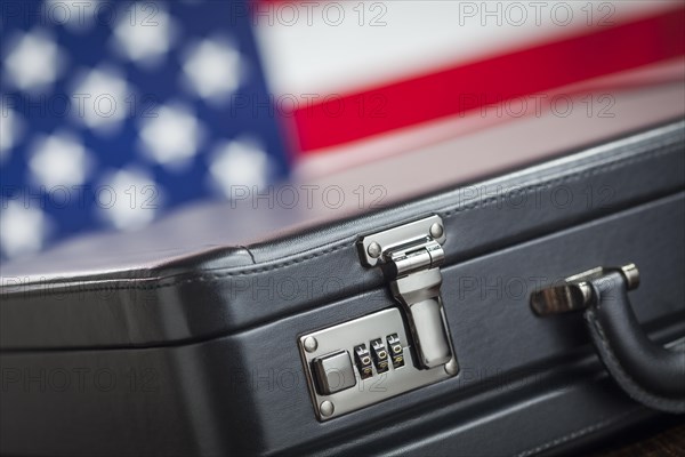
1. What distance is the silver metal hardware at pixel x=378, y=378 from the camera at?
roughly 25.0 in
2. Tell me the distance from the camera to the metal latch.
roughly 25.3 in
3. Could you tell me how far apart the metal latch at pixel x=416, y=282 and the silver metal hardware at pixel x=378, y=378 really are?
roughly 1.5 in
